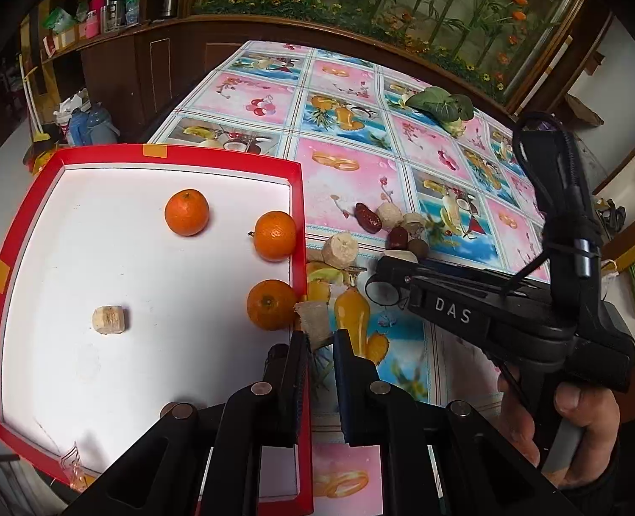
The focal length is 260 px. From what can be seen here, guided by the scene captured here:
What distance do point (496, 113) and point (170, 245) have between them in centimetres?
174.8

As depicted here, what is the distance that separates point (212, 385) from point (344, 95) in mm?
472

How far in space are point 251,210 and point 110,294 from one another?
0.14 m

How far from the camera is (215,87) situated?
316 mm

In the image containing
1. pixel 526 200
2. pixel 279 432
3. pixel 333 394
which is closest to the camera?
pixel 279 432

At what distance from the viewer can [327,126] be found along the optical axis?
1.086ft

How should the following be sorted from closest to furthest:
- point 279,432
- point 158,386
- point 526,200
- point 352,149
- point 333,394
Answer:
point 279,432
point 158,386
point 333,394
point 352,149
point 526,200

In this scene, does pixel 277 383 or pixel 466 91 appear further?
pixel 466 91

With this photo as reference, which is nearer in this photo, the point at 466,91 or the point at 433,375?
the point at 433,375

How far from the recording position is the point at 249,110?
12.24 inches

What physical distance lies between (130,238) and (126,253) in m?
0.01

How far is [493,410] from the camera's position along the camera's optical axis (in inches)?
7.46

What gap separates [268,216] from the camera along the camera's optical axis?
0.19 meters

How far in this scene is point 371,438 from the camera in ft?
0.21

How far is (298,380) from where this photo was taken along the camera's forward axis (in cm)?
8.4

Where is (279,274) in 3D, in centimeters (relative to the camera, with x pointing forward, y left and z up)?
(20.1, 2.9, -1.3)

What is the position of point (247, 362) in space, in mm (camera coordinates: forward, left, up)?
(161, 47, -70)

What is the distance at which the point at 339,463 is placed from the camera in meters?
0.15

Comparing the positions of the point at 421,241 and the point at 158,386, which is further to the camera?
the point at 421,241

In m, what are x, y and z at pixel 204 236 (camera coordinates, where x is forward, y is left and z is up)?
(0.195, 0.090, 0.018)

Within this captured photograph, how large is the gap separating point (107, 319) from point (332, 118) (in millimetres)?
366

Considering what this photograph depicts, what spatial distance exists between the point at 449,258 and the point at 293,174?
19.1cm

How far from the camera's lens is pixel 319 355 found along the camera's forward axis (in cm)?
18.4
